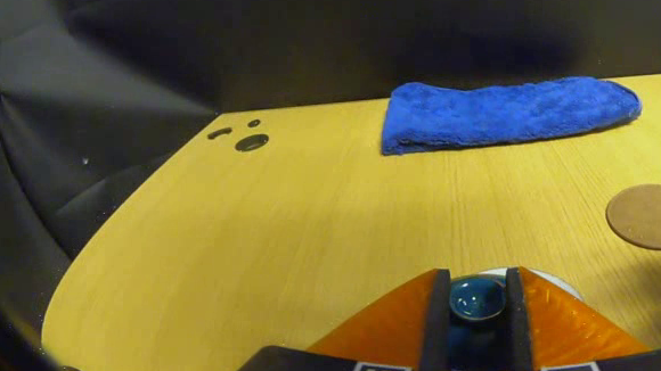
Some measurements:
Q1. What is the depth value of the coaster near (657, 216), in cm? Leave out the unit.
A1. 22.2

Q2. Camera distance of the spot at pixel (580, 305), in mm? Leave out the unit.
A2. 101

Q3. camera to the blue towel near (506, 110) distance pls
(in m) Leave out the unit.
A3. 0.445

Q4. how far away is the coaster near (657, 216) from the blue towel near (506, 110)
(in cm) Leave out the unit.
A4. 27.6

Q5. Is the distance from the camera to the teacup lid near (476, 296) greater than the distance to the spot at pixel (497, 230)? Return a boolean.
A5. false

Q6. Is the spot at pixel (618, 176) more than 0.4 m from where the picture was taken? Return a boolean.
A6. false

